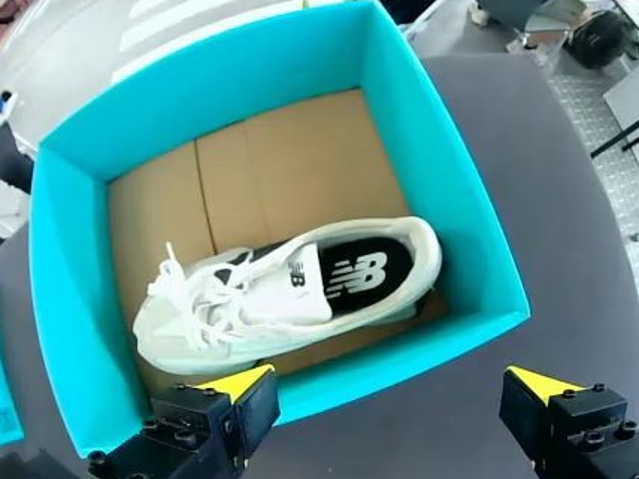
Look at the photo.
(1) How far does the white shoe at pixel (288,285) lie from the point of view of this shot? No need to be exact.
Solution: ~21 centimeters
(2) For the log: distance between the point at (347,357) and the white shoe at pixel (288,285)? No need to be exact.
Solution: ~11 centimeters
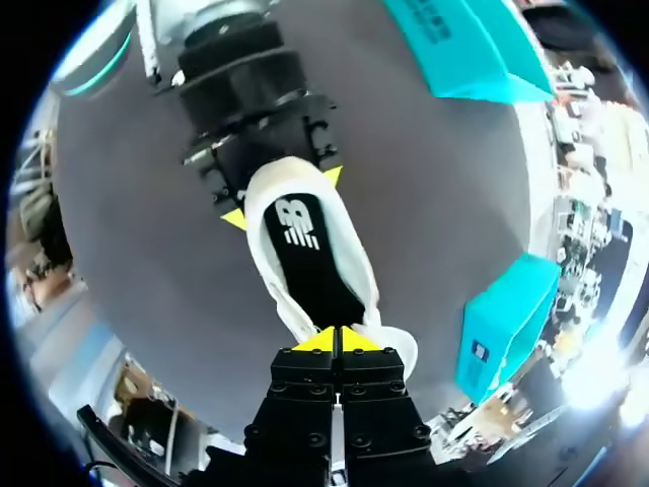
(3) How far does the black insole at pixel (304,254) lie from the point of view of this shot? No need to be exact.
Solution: ~21 centimeters
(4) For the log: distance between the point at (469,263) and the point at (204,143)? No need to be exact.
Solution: ~44 centimeters
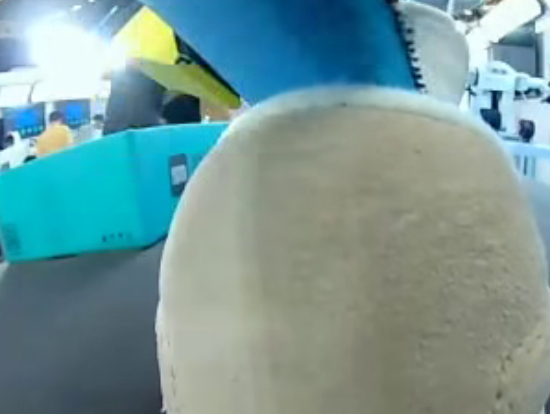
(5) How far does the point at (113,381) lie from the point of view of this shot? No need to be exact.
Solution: ~19 centimeters
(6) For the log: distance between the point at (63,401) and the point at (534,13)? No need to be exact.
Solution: ~602 centimeters
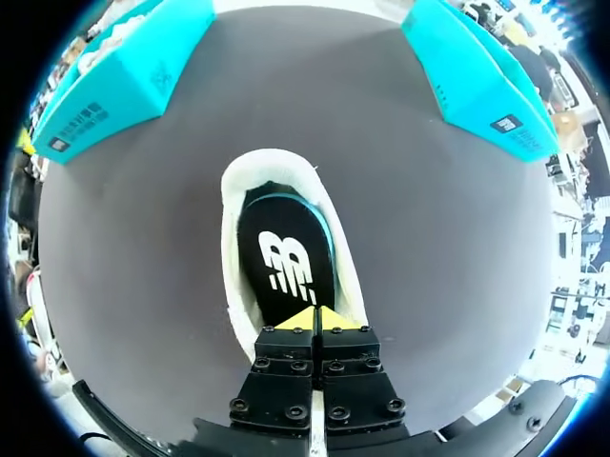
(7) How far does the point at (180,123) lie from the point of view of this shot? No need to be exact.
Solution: ~18 centimeters
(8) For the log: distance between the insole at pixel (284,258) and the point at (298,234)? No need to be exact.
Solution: ~2 centimeters
